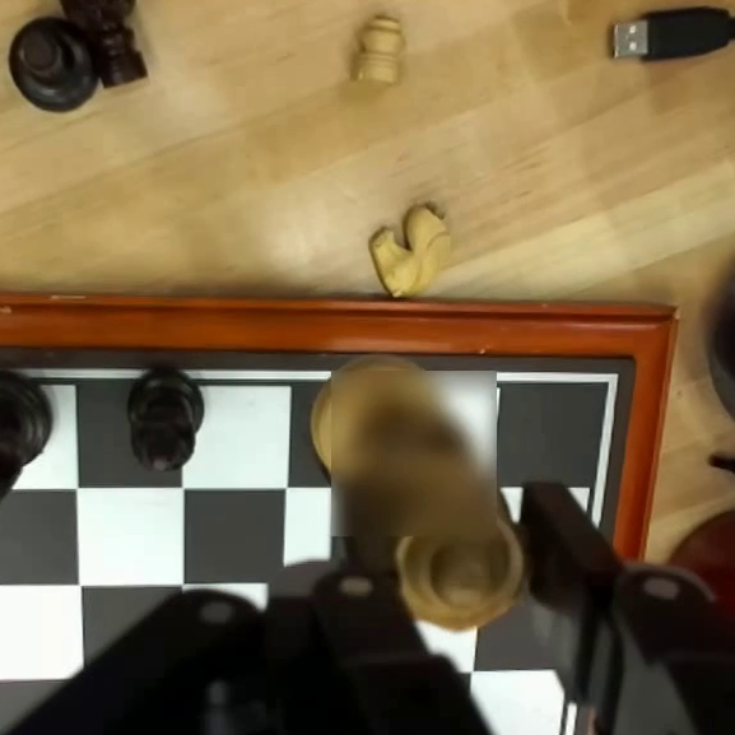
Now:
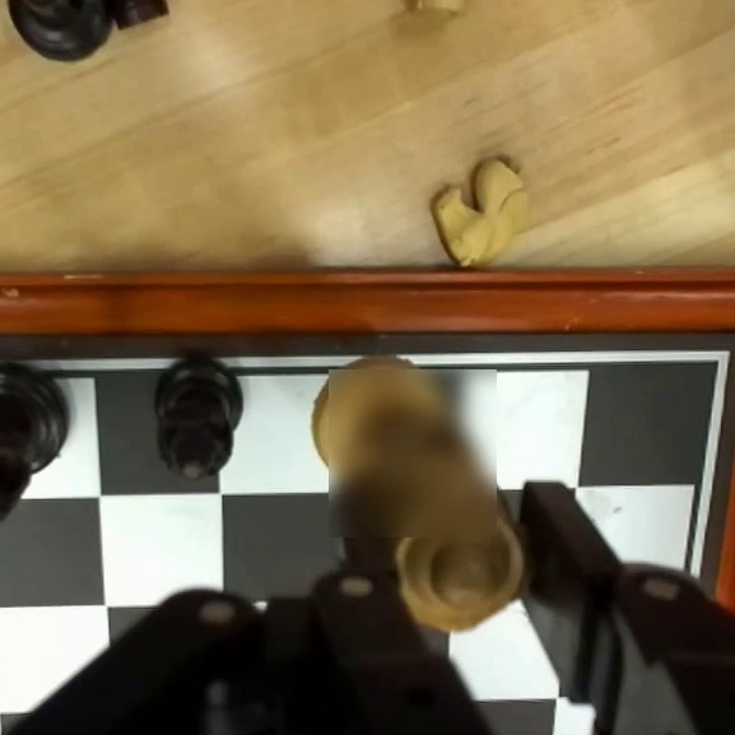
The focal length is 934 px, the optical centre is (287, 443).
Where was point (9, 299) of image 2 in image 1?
[2, 315]
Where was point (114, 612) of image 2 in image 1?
[87, 591]
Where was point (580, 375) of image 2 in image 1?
[492, 392]
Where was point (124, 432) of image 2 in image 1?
[100, 432]
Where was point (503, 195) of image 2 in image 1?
[430, 237]
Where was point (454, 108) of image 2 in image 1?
[389, 162]
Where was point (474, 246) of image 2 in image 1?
[404, 280]
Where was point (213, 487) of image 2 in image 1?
[176, 482]
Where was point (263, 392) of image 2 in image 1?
[220, 401]
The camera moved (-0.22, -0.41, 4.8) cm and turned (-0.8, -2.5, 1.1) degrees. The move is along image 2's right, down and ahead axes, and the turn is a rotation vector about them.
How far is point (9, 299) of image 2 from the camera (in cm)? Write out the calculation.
In image 1: (2, 315)
Lens distortion: small
With the camera's turn undone = (2, 315) rotated by (0.8, 2.5, -1.1) degrees = (43, 308)
Shift in x = 43 - 9 = 34 px
Pixels from centre = 43 - 287 = -244 px
Depth = (focal length * move right - pixels from centre * move ahead) / shift = (934 * (-0.22) - (-244) * 4.8) / 34 = (-205.48 - (-1171.2)) / 34 = 965.72 / 34 = 28.4 cm
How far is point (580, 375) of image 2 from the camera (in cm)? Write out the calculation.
In image 1: (492, 392)
Lens distortion: small
With the camera's turn undone = (492, 392) rotated by (0.8, 2.5, -1.1) degrees = (534, 374)
Shift in x = 534 - 580 = -46 px
Pixels from centre = 534 - 287 = 247 px
Depth = (focal length * move right - pixels from centre * move ahead) / shift = (934 * (-0.22) - 247 * 4.8) / (-46) = (-205.48 - 1185.6) / (-46) = -1391.08 / (-46) = 30.2 cm
